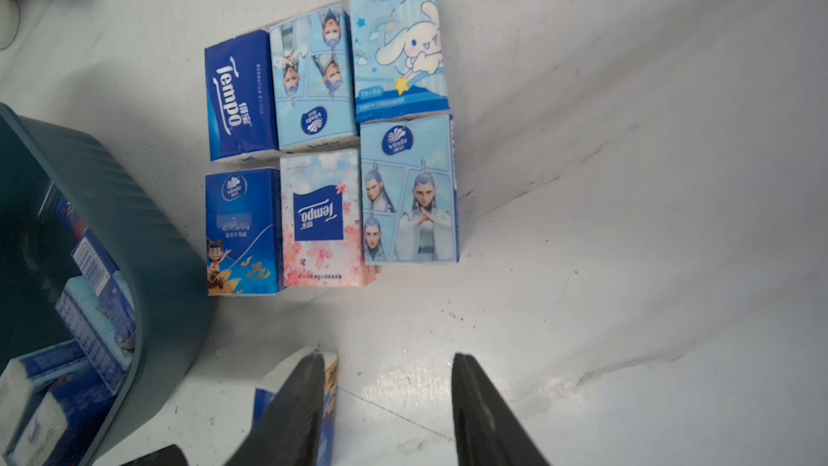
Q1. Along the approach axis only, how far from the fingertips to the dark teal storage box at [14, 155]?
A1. Roughly 0.183 m.

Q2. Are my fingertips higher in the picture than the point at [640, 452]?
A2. Yes.

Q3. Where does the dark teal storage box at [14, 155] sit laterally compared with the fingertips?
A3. Left by 0.314 m.

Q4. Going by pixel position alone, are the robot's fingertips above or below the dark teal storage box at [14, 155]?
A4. Below.

